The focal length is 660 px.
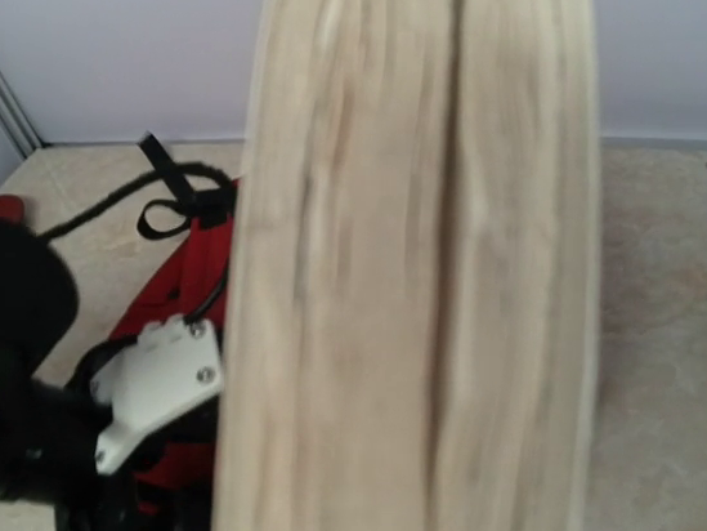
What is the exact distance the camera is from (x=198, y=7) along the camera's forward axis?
27.60 inches

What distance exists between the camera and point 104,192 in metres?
0.789

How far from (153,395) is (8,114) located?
0.849m

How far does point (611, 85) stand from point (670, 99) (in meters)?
0.061

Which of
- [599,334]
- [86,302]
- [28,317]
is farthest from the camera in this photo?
[86,302]

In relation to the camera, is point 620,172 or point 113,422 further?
point 620,172

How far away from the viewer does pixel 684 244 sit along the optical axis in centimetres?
51.0

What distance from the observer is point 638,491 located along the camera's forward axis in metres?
0.379

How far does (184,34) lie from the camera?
0.734 metres

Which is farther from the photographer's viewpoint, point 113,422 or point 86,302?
point 86,302

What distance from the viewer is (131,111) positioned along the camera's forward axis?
2.813 feet

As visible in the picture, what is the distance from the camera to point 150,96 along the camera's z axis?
824 millimetres

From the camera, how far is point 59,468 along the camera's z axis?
0.877 ft

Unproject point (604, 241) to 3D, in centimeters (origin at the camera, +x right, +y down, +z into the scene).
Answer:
(21.2, -2.0, 53.5)

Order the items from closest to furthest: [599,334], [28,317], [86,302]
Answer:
[28,317] → [599,334] → [86,302]

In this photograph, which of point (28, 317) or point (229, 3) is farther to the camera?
point (229, 3)

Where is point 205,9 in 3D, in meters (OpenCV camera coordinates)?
(-0.167, -0.288, 0.701)

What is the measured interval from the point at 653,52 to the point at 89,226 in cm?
63.9

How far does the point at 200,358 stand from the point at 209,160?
557mm

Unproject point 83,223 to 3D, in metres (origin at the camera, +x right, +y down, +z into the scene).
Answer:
(-0.324, -0.050, 0.751)

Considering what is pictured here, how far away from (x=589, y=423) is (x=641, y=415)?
0.131 ft

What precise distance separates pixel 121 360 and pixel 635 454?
12.51 inches

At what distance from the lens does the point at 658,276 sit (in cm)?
49.5
